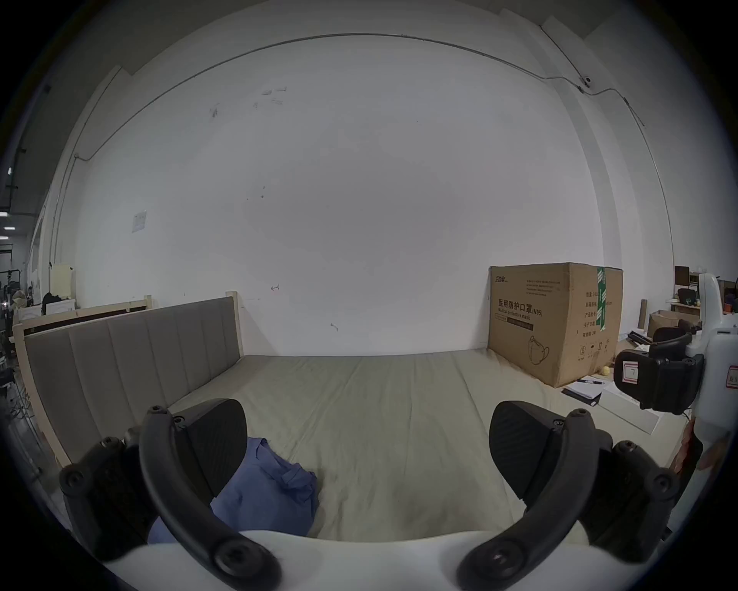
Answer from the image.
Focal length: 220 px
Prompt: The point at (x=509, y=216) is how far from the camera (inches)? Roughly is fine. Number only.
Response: 46

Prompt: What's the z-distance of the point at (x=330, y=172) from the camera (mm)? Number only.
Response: 1111

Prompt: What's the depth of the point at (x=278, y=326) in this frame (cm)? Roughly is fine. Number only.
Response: 117

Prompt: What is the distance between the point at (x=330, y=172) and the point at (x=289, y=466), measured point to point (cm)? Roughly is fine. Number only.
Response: 132

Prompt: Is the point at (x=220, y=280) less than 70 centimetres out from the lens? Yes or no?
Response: No

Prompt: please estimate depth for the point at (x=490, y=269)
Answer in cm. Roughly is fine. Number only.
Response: 119

